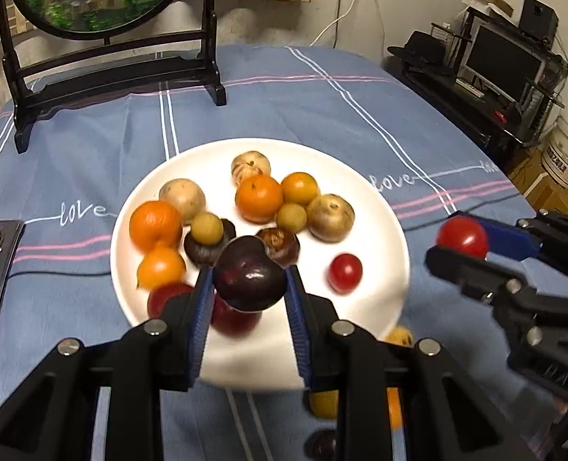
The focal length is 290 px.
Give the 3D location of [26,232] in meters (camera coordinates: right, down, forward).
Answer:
(-0.270, 0.012, 0.220)

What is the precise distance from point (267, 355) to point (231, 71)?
1.634 ft

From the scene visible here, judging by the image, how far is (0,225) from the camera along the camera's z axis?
0.207 m

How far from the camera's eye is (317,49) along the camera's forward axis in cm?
61.3

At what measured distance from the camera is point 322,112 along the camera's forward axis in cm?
42.9

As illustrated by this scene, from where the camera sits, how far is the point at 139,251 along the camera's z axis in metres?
0.220

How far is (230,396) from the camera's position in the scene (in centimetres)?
18.2

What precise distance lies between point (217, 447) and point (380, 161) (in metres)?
0.366

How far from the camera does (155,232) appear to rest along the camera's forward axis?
21.0 cm

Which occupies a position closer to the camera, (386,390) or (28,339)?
(386,390)

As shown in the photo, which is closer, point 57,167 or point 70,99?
point 57,167

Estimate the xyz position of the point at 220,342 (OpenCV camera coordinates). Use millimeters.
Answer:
(-45, 84, 202)

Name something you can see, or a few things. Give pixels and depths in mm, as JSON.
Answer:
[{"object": "tomato", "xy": [462, 238], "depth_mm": 124}, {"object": "dark purple plum", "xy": [249, 279], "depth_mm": 108}]

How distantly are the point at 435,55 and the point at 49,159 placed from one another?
4.573 feet

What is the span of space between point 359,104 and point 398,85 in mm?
199

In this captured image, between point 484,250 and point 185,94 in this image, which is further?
point 185,94

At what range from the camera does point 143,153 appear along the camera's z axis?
318 mm

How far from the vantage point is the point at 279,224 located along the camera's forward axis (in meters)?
0.261
